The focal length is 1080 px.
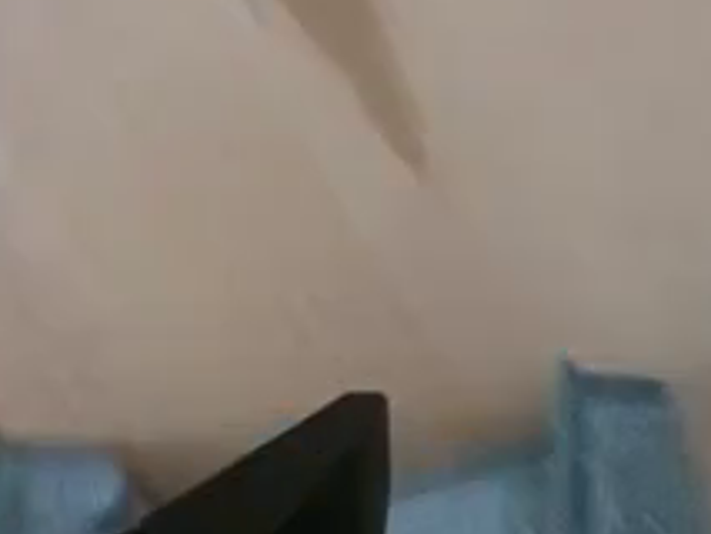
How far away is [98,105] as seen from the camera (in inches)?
9.06

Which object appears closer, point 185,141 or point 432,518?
point 432,518

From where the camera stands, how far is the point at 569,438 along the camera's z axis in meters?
0.210

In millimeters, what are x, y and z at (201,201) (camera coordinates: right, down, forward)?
(-30, -13, 229)

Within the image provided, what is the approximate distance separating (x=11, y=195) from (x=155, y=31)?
0.043 metres

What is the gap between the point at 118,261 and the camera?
230mm

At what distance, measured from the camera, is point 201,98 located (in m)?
0.229

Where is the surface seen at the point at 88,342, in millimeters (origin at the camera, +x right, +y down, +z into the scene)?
(-52, 15, 230)

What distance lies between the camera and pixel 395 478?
0.226 meters

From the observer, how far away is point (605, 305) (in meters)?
0.226

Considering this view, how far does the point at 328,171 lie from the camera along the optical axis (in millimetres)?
228

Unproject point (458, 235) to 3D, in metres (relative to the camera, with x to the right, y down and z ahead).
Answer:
(0.022, -0.007, 0.227)

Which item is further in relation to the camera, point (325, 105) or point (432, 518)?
point (325, 105)

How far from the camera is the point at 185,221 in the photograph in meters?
0.229

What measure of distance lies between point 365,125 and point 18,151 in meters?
0.069

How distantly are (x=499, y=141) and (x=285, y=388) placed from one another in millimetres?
68

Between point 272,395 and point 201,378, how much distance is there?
0.014 meters

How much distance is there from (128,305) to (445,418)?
0.223 ft

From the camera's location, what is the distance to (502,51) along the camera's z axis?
227mm

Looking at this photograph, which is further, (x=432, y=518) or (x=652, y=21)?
(x=652, y=21)

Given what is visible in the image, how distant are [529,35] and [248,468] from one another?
6.32 inches
